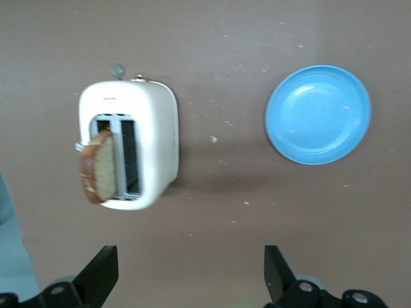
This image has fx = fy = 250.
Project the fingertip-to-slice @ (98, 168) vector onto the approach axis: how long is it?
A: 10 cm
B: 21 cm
B
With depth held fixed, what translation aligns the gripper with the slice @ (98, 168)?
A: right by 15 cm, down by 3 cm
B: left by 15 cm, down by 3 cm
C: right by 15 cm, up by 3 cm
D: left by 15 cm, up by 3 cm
D
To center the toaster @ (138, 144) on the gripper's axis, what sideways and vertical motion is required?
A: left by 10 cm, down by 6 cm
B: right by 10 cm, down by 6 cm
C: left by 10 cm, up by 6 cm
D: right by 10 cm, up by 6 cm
C
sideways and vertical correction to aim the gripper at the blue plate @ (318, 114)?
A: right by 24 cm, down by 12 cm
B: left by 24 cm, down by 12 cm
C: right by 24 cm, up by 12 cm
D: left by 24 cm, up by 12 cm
C
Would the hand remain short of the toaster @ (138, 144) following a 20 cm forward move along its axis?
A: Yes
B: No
A
